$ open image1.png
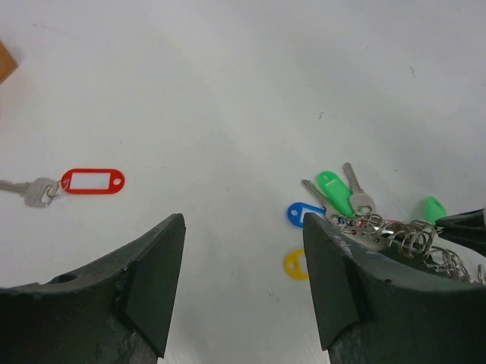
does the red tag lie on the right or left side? left
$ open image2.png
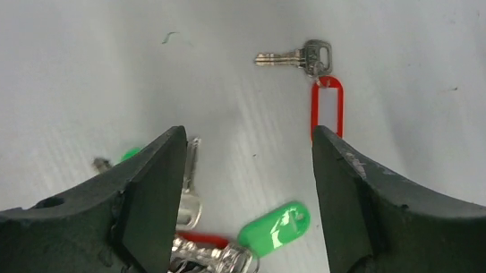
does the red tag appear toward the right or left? right
